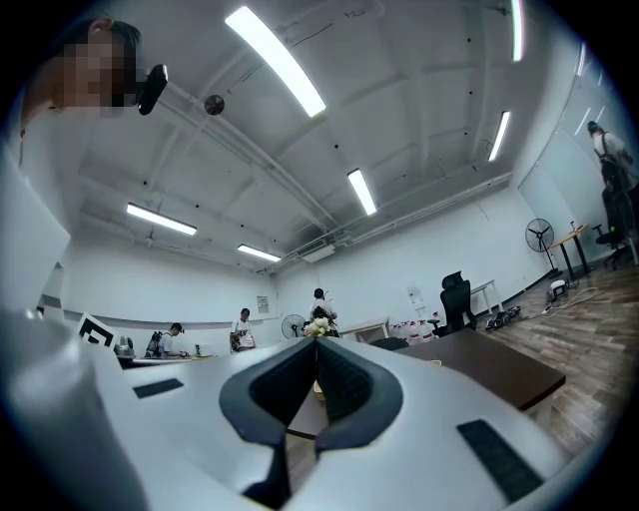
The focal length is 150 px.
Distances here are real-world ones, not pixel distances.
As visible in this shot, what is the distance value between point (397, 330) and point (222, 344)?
391.4cm

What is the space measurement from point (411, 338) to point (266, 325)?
12.394 ft

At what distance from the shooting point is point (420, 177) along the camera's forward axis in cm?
309.0

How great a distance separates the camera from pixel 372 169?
2735 millimetres

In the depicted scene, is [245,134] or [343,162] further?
[343,162]

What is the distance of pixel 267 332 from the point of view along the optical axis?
13.298 feet

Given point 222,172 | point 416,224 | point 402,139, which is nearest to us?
point 222,172

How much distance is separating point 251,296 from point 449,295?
4.43 meters

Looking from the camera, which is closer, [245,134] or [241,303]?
[245,134]

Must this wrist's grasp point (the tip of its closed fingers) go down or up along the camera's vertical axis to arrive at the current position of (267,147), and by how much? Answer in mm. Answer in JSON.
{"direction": "up", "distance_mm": 1791}

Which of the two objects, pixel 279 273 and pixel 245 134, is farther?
pixel 279 273

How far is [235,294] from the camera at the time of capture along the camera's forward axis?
3.69 m

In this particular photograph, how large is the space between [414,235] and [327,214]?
2.17m

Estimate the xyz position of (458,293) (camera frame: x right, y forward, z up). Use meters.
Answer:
(1.657, 1.403, -0.379)

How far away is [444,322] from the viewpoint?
2.46 m

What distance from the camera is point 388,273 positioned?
3.42 meters

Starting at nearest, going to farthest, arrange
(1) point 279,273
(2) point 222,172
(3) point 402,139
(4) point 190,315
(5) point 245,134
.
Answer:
(5) point 245,134 < (2) point 222,172 < (3) point 402,139 < (4) point 190,315 < (1) point 279,273

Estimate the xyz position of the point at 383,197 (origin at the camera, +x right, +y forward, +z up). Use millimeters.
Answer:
(1654, 3539, 1674)

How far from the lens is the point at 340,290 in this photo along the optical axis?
13.017 ft

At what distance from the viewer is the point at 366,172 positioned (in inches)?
109.27

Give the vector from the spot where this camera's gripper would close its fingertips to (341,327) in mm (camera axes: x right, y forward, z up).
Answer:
(583, 3581, -1640)

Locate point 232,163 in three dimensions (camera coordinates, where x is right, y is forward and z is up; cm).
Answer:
(-131.6, 185.1, 149.3)

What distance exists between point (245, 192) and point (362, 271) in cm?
315.8

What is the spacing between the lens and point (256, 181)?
2210mm

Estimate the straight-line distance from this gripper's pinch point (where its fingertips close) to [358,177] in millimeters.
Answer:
2283

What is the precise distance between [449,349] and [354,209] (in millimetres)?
3679

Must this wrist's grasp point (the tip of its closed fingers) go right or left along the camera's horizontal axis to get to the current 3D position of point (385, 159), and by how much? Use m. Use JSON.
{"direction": "right", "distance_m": 1.341}
